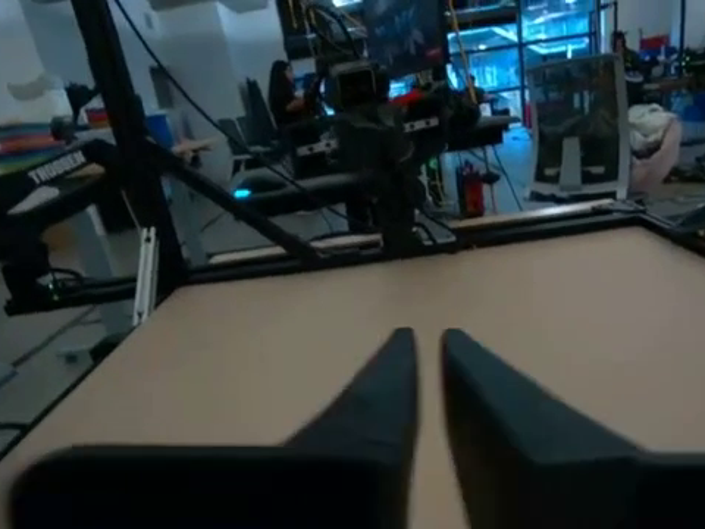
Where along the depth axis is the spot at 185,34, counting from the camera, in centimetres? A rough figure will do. 444
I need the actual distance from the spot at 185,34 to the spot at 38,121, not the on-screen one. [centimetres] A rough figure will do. 276
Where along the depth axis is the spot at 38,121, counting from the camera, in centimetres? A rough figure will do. 212
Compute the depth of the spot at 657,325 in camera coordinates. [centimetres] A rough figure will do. 43
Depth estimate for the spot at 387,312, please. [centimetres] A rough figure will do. 56
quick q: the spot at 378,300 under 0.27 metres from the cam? No
